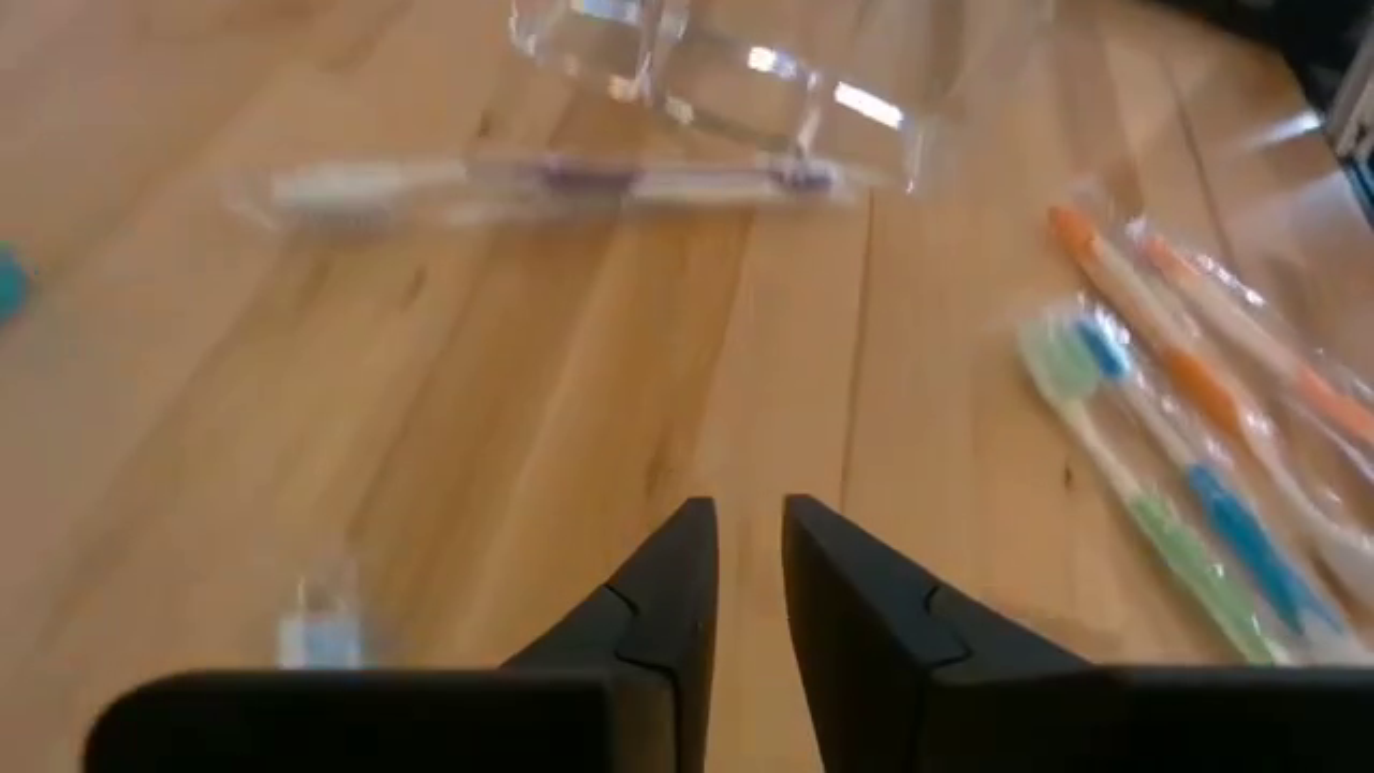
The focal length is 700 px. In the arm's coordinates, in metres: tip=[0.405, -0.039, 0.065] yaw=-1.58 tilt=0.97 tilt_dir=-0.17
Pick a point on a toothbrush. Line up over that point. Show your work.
Toothbrush: pixel (1057, 357)
Going straight down, the gripper lands at: (666, 638)
Gap right in the image ≈ 0.143 m
Gap up in the image ≈ 0.107 m
Image right, in the arm's axes = (cos(yaw), sin(yaw)) = (cos(-1.58), sin(-1.58)) = (-0.009, -1.000)
Image up, in the arm's axes = (-sin(yaw), cos(yaw)) = (1.000, -0.009)
Move = gap right × image right + gap up × image up = 0.143 × (-0.009, -1.000) + 0.107 × (1.000, -0.009) = (0.106, -0.144) m
Goal = tip + move = (0.405, -0.039) + (0.106, -0.144) = (0.511, -0.183) m
Length of the move = √(0.106² + (-0.144)²) = 0.179 m
Lined up already (within 0.02 m)? 0.179 ≥ 0.02, so no
